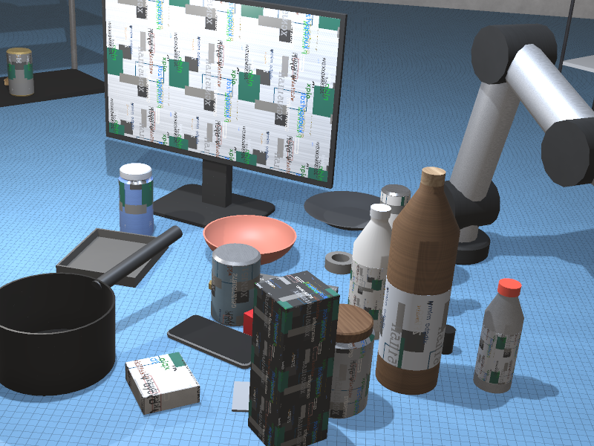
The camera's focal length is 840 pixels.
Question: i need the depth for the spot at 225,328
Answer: The range from the camera to the spot at 225,328 is 1.27 m.

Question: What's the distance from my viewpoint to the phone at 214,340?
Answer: The range from the camera to the phone at 214,340 is 1.23 m.

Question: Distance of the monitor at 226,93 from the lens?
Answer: Looking through the camera, the monitor at 226,93 is about 1.58 m away.

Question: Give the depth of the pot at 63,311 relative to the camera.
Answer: Looking through the camera, the pot at 63,311 is about 1.23 m away.

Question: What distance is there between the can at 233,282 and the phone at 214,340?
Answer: Measured in 3D, the distance from the can at 233,282 to the phone at 214,340 is 0.09 m.

